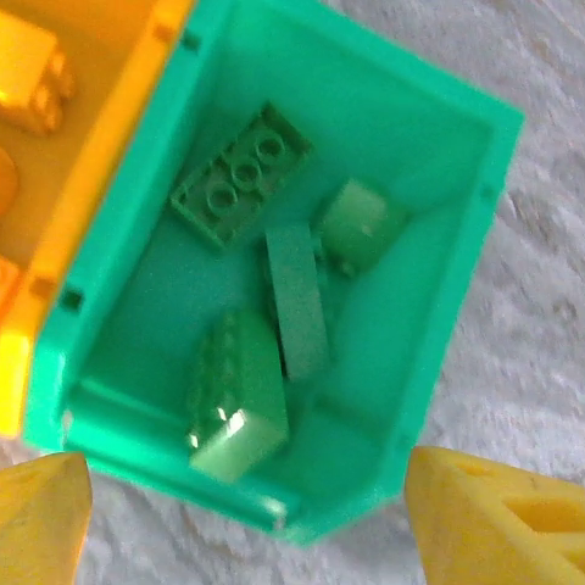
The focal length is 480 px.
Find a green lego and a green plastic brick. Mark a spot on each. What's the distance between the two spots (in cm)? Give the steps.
Green lego: at (222, 198), depth ≈ 20.9 cm
Green plastic brick: at (360, 224), depth ≈ 20.8 cm
Gap across the image ≈ 6.1 cm
Depth gap = 20.9 - 20.8 = 0.1 cm
Total distance = √(gap across the image² + depth gap²) = √(6.1² + 0.1²) = 6.1 cm
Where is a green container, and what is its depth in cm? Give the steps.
Pixel: (386, 121)
Edges: (188, 500), (361, 29)
Span in the image = √((361 - 188)² + (500 - 29)²) = 502 px
Physical span ≈ 18.2 cm
Depth = focal length · physical span / span in the image = 480 · 18.2 / 502 = 17.4 cm
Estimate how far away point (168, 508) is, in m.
0.214
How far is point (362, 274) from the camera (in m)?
0.221
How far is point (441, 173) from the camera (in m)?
0.186
